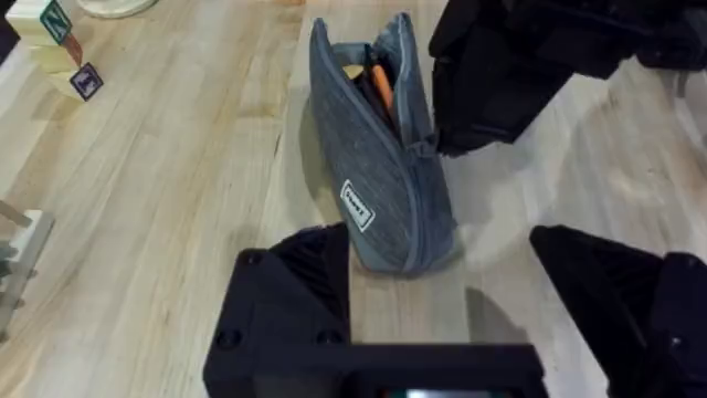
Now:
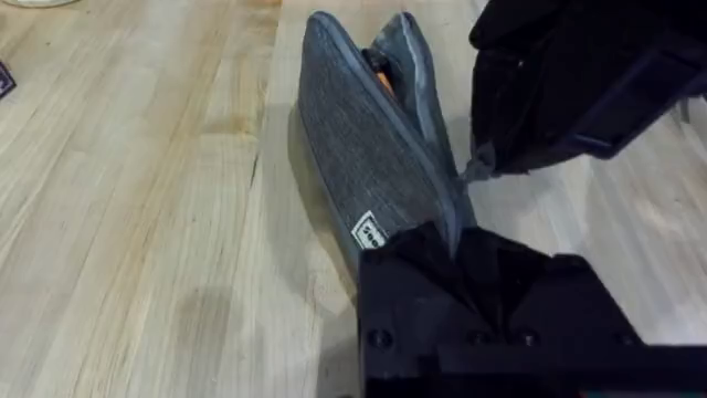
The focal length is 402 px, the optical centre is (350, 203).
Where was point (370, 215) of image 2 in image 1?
[348, 182]
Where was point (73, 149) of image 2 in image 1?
[144, 132]
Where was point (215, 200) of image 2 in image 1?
[247, 170]
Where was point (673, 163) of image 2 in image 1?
[655, 136]
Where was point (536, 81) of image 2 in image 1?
[455, 80]
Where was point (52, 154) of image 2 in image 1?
[130, 136]
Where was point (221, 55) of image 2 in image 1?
[254, 51]
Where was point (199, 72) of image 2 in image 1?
[237, 67]
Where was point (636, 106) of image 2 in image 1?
[513, 100]
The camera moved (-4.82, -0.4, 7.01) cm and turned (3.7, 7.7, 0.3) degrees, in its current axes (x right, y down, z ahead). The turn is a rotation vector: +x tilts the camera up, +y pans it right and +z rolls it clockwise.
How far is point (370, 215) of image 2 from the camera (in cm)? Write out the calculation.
In image 1: (348, 182)
Lens distortion: small
With the camera's turn undone = (348, 182) rotated by (-3.7, -7.7, -0.3) degrees = (294, 208)
Parallax in x = 294 − 370 = -76 px
Pixels from centre = 294 − 350 = -56 px
Depth = (focal length × move right − pixels from centre × move ahead) ÷ parallax = (402 × (-4.82) − (-56) × 7.01) ÷ (-76) = (-1937.64 − (-392.56)) ÷ (-76) = -1545.08 ÷ (-76) = 20.3 cm
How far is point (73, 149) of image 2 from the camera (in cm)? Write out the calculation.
In image 1: (144, 132)
Lens distortion: small
With the camera's turn undone = (144, 132) rotated by (-3.7, -7.7, -0.3) degrees = (72, 155)
Parallax in y = 155 − 149 = 6 px, too small to triangulate
Depth by eye ≈ 29.3 cm
